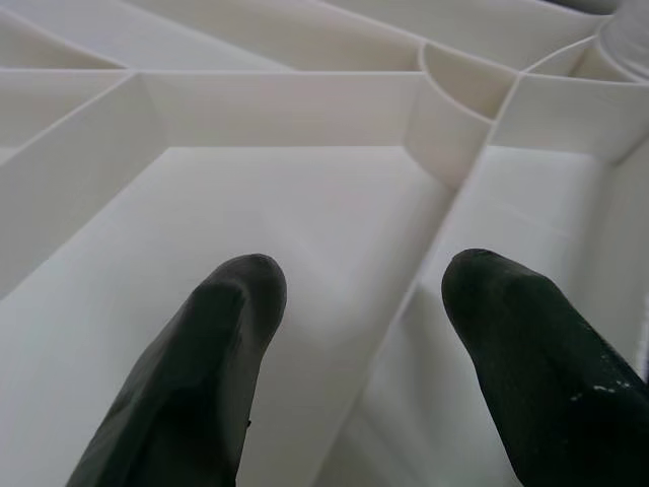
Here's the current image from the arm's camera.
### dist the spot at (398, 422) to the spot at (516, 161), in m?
0.11 m

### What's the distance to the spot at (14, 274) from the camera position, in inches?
5 in

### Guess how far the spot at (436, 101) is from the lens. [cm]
15 cm

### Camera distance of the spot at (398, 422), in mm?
96 mm

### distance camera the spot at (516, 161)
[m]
0.16 m

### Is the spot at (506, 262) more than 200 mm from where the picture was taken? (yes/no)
No

